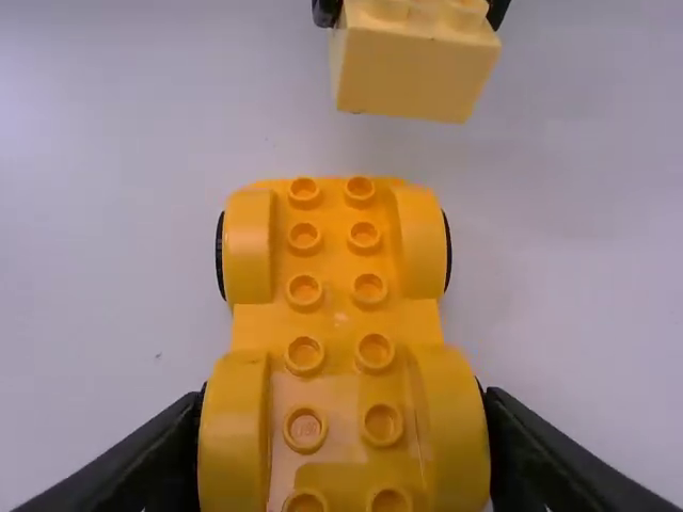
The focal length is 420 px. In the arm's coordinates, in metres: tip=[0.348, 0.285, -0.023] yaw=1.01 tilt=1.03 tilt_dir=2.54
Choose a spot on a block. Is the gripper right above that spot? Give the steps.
Block: pixel (411, 66)
Spot straight below the gripper: (345, 414)
Offset right in the picture ≈ 0.012 m
Offset up in the picture ≈ 0.060 m
Picture right, in the arm's axes = (cos(yaw), sin(yaw)) = (cos(1.01), sin(1.01)) = (0.532, 0.847)
Picture up, in the arm's axes = (-sin(yaw), cos(yaw)) = (-0.847, 0.532)
Move = offset right × picture right + offset up × picture up = 0.012 × (0.532, 0.847) + 0.060 × (-0.847, 0.532) = (-0.044, 0.042) m
Target = tip + move = (0.348, 0.285) + (-0.044, 0.042) = (0.304, 0.327) m
Length of the move = √((-0.044)² + 0.042²) = 0.061 m
Lined up (within 0.02 m)? 0.061 ≥ 0.02, so no
